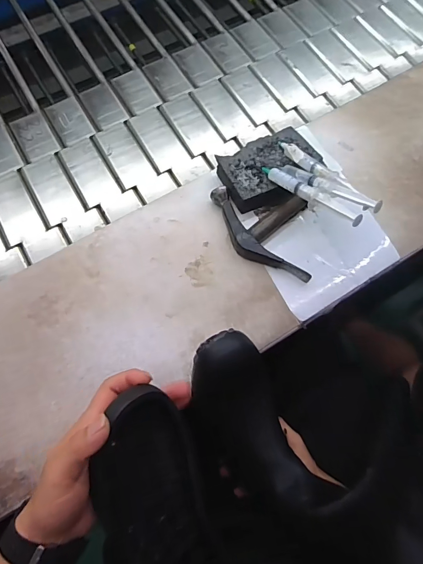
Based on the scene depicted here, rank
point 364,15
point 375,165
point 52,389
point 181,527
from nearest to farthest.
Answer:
point 181,527 → point 52,389 → point 375,165 → point 364,15

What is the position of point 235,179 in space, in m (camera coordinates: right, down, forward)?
(0.033, -0.139, 0.495)

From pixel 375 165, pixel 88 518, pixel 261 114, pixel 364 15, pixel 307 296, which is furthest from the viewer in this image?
pixel 364 15

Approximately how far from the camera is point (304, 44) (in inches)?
27.65

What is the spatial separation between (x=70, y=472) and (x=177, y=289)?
0.242m

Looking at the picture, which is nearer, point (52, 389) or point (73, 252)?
point (52, 389)

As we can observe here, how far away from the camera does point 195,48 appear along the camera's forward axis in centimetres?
69.1

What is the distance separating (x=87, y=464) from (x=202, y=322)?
0.204 metres

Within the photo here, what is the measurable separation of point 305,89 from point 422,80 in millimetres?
189

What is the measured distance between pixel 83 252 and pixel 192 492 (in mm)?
317

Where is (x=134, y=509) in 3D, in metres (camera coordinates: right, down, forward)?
(-0.075, 0.222, 0.357)

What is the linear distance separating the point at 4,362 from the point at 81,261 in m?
0.150

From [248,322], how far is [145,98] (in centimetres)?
45.0

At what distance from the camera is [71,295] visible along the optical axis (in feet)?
1.529

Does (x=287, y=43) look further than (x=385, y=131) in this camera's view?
Yes

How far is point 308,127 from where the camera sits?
1.865 ft

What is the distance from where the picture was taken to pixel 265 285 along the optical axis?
476 millimetres

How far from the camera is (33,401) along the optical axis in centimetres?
42.2

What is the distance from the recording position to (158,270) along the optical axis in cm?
48.0

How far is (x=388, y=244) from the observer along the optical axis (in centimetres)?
50.4

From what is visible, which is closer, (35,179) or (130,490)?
(130,490)

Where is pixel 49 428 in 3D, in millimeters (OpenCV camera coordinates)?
(-184, 165, 414)

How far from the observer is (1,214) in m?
0.563
